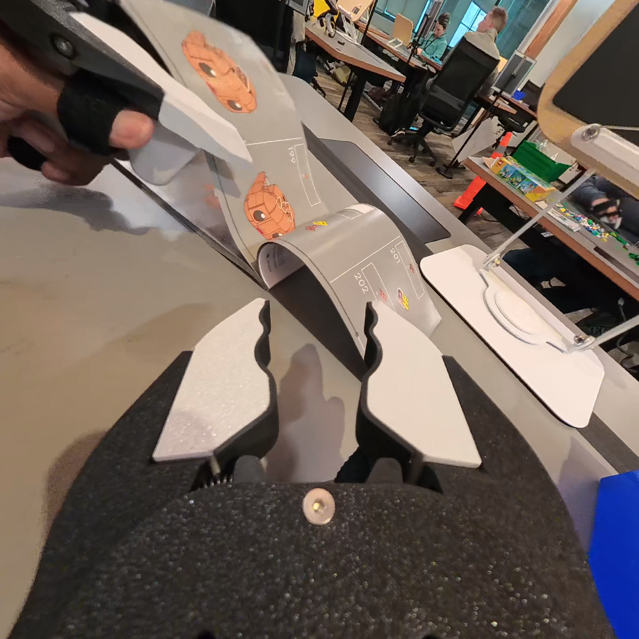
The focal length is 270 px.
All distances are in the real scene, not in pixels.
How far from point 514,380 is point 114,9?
399 mm

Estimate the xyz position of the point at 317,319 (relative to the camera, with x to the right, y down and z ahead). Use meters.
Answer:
(-0.002, 0.000, 0.218)

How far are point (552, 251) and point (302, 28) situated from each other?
194.5 centimetres

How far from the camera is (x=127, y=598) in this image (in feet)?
0.129

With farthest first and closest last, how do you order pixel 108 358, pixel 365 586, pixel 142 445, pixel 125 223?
pixel 125 223 → pixel 108 358 → pixel 142 445 → pixel 365 586

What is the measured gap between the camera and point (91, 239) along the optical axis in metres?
0.188

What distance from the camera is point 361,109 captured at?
3873 millimetres

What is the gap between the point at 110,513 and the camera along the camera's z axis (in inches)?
2.03

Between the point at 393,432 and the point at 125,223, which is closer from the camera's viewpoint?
the point at 393,432

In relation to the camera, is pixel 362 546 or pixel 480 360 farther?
pixel 480 360

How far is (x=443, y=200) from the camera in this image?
9.566ft

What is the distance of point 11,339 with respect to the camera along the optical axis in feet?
0.453

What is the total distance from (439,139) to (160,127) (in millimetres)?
5667

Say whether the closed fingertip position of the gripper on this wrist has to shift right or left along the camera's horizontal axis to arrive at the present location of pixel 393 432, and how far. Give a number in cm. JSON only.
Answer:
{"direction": "right", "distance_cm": 1.9}

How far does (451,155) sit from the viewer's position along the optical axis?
413.3 centimetres

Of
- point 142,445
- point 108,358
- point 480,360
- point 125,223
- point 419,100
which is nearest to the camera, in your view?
point 142,445

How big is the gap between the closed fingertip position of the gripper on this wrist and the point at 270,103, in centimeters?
19.0

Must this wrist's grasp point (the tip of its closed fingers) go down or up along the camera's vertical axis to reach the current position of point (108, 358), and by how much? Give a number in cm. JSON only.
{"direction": "down", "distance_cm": 3.0}

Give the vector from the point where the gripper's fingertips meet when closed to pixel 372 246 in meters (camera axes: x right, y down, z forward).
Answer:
(0.044, -0.051, 0.075)

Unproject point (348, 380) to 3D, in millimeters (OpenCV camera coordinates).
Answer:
(21, 44, 195)

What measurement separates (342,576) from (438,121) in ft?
13.355

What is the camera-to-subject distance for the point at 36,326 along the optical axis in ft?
0.477

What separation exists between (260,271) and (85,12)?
150mm

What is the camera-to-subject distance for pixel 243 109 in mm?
200

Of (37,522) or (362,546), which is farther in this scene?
(37,522)

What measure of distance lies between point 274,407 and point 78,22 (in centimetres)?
18.3

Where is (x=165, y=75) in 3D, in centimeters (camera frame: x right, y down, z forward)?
(-8.2, -13.0, 14.3)
